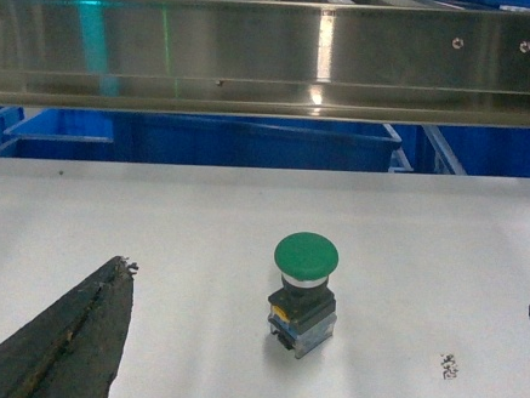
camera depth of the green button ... 28.7 cm
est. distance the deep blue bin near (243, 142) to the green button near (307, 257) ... 51.3 cm
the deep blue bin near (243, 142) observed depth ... 78.5 cm
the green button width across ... 3.7 cm
